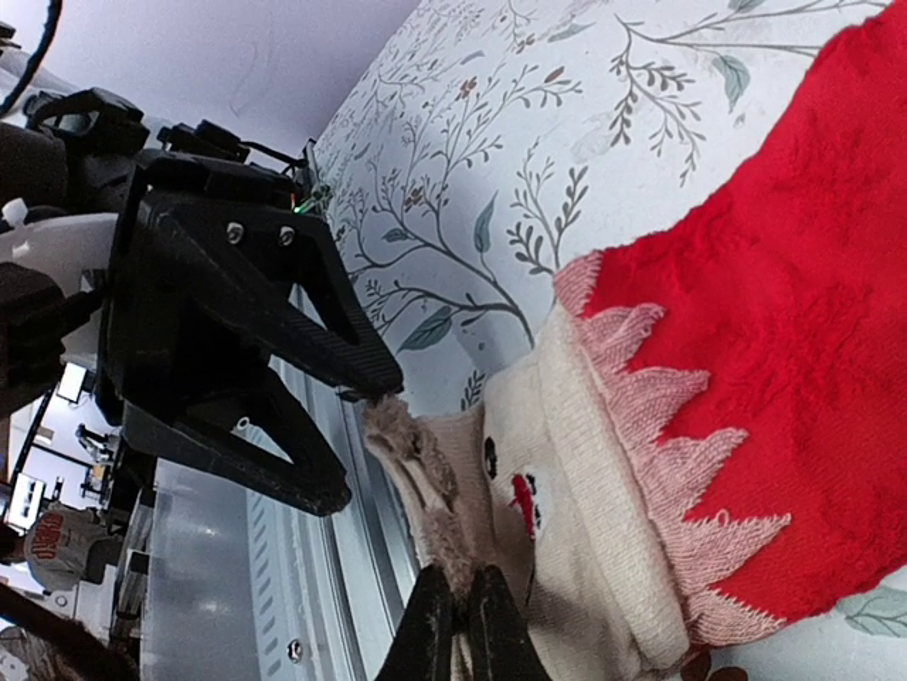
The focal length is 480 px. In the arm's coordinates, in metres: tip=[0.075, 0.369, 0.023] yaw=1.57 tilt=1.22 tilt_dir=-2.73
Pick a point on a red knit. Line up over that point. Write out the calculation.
Red knit: at (780, 280)
Spot straight below the gripper: (527, 586)
Offset right in the picture ≈ 0.077 m
Offset up in the picture ≈ 0.040 m
Picture right, in the arm's axes = (cos(yaw), sin(yaw)) = (cos(1.57), sin(1.57)) = (0.001, 1.000)
Picture up, in the arm's axes = (-sin(yaw), cos(yaw)) = (-1.000, 0.001)
Move = offset right × picture right + offset up × picture up = 0.077 × (0.001, 1.000) + 0.040 × (-1.000, 0.001) = (-0.040, 0.077) m
Target = tip + move = (0.075, 0.369) + (-0.040, 0.077) = (0.035, 0.446) m
Length of the move = √((-0.040)² + 0.077²) = 0.087 m
Lined up to begin with (within 0.02 m)? 0.087 ≥ 0.02, so no
